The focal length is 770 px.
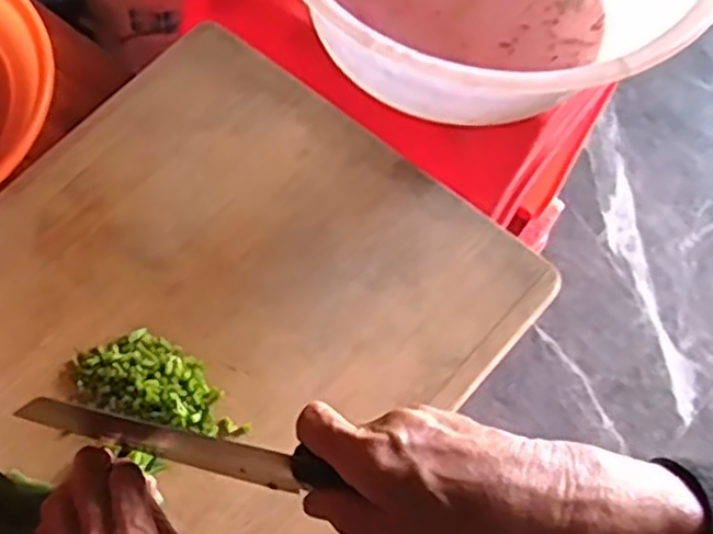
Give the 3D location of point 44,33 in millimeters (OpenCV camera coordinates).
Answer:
(-228, -168, 552)

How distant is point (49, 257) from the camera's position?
1.543 ft

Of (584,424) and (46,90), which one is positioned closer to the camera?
(46,90)

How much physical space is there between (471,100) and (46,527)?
13.88 inches

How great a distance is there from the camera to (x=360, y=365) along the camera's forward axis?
1.542 feet

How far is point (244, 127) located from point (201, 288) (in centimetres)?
12.7

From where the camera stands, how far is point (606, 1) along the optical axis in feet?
2.087

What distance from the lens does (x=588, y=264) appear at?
1169 mm

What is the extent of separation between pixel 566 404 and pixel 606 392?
0.225ft

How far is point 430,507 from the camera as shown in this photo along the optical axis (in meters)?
0.320

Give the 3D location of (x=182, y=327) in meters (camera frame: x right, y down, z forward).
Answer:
(-0.109, 0.038, 0.467)

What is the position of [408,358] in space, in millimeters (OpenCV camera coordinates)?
(29, 57, 478)

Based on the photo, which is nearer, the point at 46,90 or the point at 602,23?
the point at 46,90

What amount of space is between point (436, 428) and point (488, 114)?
260 mm

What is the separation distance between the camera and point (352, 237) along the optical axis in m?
0.519

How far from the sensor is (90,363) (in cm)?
43.8

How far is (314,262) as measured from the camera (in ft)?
1.652

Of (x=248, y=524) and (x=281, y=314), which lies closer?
(x=248, y=524)

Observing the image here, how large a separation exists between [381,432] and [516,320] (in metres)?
0.192

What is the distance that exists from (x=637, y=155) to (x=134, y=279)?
1.007m

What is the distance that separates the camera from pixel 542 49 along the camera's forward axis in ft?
1.994

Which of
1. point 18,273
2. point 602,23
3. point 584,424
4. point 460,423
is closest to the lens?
point 460,423

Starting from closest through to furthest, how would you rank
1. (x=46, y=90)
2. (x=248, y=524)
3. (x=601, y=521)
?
1. (x=601, y=521)
2. (x=248, y=524)
3. (x=46, y=90)
